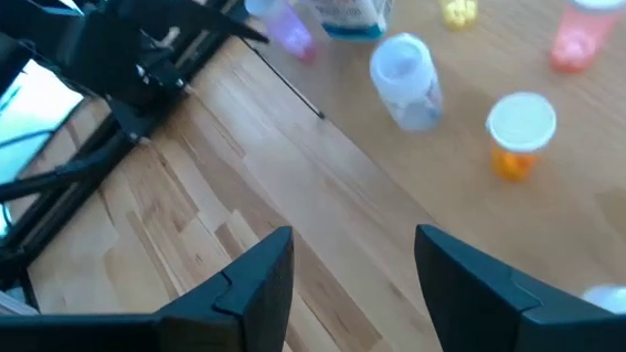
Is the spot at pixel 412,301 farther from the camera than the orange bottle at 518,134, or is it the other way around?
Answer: spot at pixel 412,301
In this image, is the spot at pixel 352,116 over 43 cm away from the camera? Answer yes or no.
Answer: no
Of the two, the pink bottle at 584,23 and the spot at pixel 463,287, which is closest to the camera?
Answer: spot at pixel 463,287
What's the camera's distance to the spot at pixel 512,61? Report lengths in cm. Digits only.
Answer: 21.9
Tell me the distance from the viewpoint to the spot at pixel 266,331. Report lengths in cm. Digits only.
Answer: 7.2
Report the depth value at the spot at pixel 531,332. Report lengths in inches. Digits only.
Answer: 2.2
